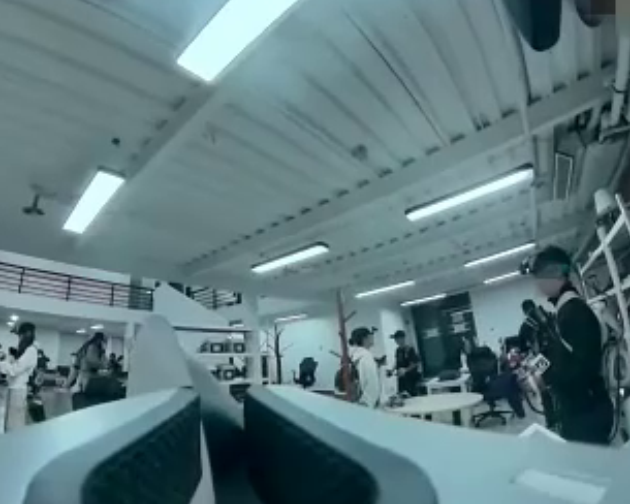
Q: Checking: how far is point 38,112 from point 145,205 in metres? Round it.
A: 1.5
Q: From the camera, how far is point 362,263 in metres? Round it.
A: 4.8
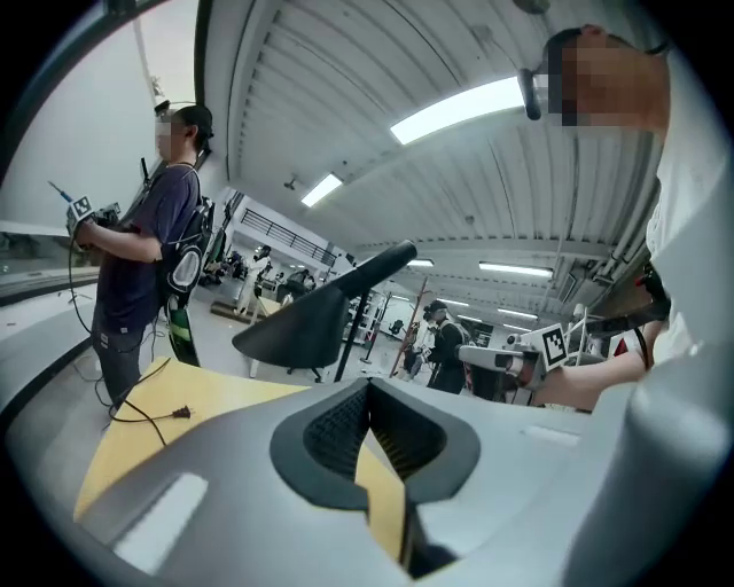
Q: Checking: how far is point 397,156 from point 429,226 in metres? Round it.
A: 1.5
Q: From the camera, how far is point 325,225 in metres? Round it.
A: 4.2
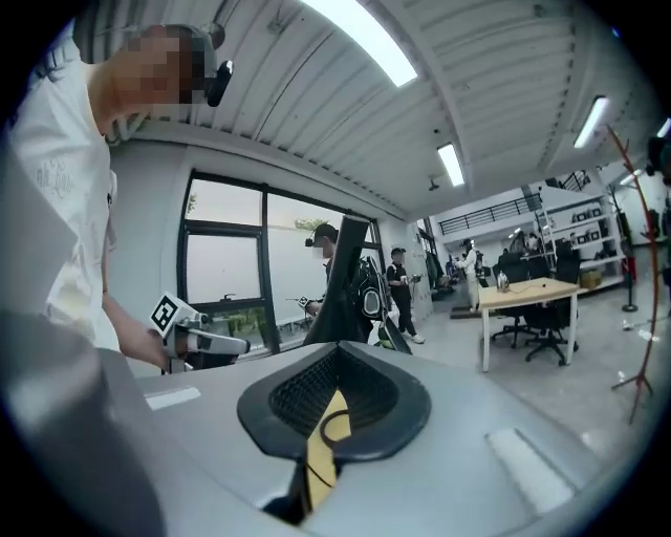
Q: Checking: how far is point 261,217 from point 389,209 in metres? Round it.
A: 2.8
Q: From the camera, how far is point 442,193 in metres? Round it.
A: 3.1
